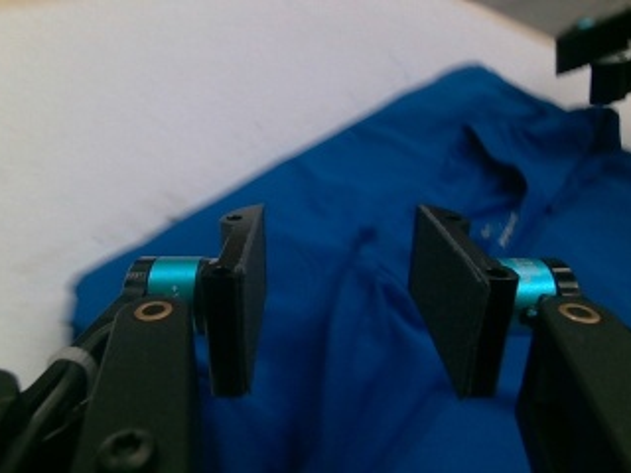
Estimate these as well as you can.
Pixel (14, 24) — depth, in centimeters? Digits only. 24.4
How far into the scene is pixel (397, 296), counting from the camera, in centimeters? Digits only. 17.4
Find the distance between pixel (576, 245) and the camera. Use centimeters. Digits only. 23.6
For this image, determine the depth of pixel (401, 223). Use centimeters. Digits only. 20.9
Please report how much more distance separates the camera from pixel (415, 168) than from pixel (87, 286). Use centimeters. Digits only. 10.1
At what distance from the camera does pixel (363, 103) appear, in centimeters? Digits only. 27.1
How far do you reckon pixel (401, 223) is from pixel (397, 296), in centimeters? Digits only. 4.7
